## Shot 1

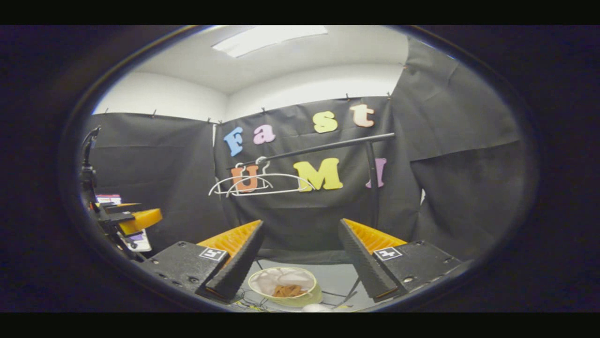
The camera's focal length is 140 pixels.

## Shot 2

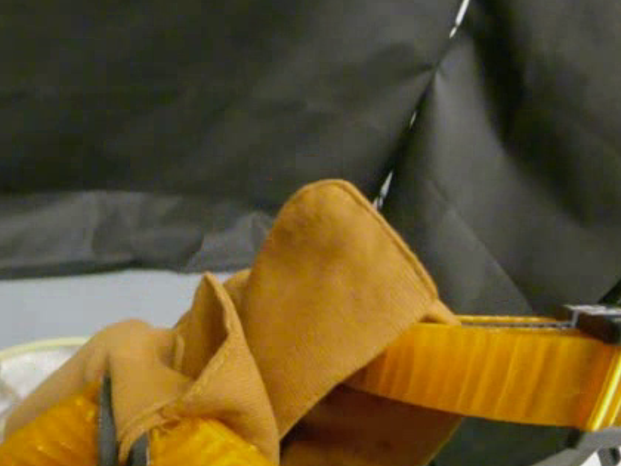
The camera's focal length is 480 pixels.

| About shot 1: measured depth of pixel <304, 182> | 104.8 centimeters. |
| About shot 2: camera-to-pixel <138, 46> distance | 67.8 centimeters. |
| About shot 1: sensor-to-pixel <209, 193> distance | 101.3 centimeters. |
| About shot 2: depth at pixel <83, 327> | 97.3 centimeters. |
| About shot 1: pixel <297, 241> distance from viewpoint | 118.9 centimeters. |
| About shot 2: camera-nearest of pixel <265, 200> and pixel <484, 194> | Pixel <484, 194>. |
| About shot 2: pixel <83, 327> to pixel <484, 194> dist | 93.0 centimeters. |
